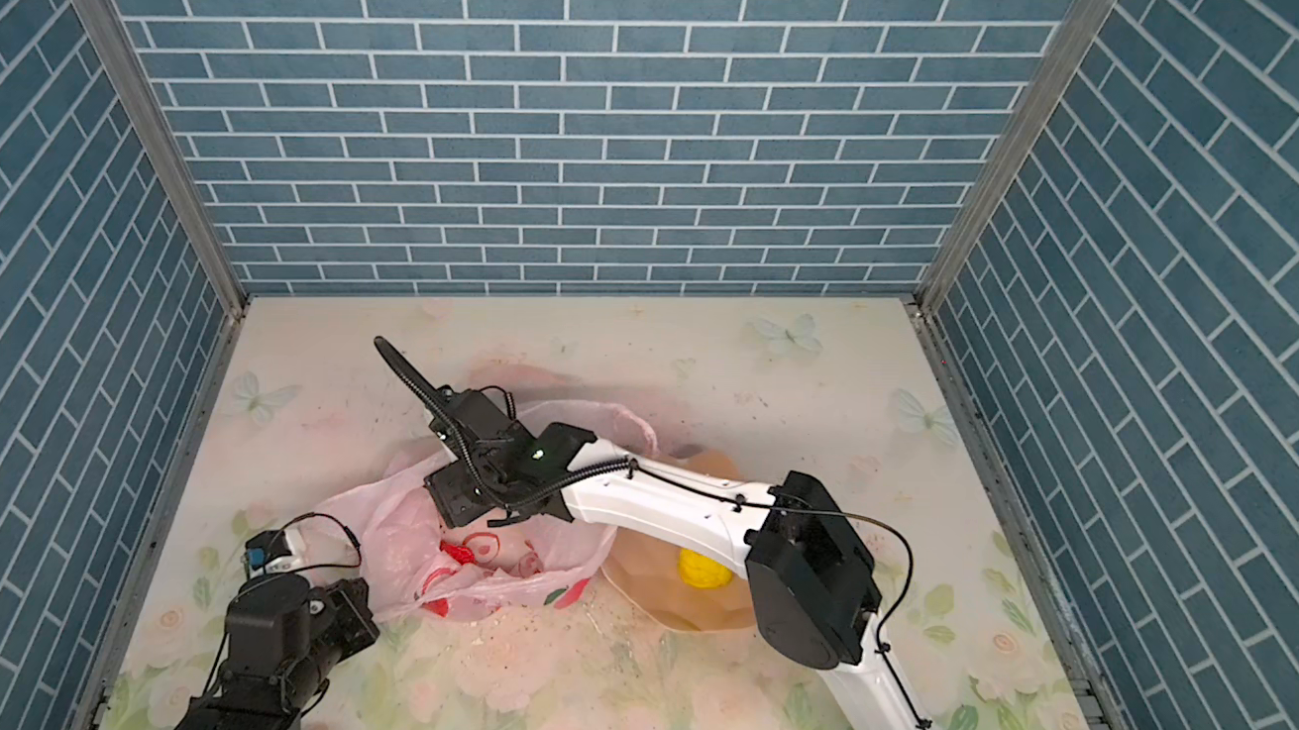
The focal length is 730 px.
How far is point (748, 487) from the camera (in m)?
0.569
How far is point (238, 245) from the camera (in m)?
1.191
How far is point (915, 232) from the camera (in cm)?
117.6
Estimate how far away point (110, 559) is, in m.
0.930
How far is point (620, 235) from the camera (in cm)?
117.2
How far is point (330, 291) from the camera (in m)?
1.276
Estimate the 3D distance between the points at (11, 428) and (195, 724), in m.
0.409
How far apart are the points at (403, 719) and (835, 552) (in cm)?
53.2
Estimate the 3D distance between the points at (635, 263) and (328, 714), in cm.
79.5
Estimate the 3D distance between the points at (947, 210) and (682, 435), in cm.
55.6
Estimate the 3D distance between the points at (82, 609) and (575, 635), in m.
0.596
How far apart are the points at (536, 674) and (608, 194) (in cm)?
67.9
